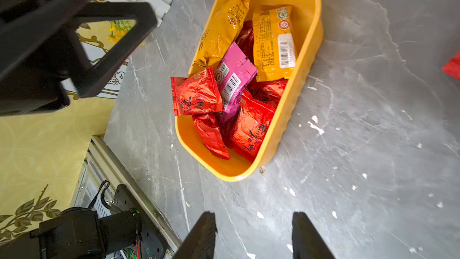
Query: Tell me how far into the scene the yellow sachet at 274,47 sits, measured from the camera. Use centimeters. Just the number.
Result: 24.7
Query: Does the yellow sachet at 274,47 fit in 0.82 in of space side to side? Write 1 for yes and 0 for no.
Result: 0
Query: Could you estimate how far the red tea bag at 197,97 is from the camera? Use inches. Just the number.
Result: 10.3
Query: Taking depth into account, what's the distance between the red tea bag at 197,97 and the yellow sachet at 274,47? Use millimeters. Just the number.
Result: 115
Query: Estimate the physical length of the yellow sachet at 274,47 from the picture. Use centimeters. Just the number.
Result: 9.1
